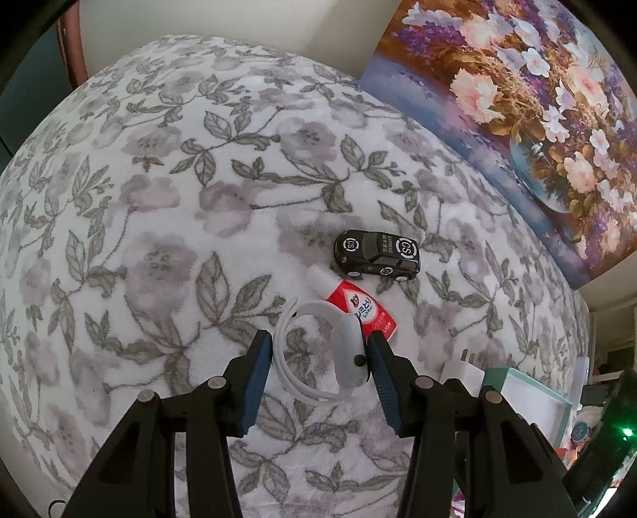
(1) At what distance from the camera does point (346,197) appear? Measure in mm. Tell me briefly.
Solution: The camera sees point (346,197) at a depth of 211 millimeters.
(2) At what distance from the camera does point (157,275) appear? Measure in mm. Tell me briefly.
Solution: The camera sees point (157,275) at a depth of 154 millimeters.
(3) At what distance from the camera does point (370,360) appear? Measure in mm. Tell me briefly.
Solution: The camera sees point (370,360) at a depth of 106 millimeters.
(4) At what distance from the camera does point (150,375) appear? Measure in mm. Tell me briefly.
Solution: The camera sees point (150,375) at a depth of 133 millimeters.
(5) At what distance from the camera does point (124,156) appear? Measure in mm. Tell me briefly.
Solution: The camera sees point (124,156) at a depth of 172 millimeters.
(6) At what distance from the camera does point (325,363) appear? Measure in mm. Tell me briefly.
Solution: The camera sees point (325,363) at a depth of 167 millimeters.
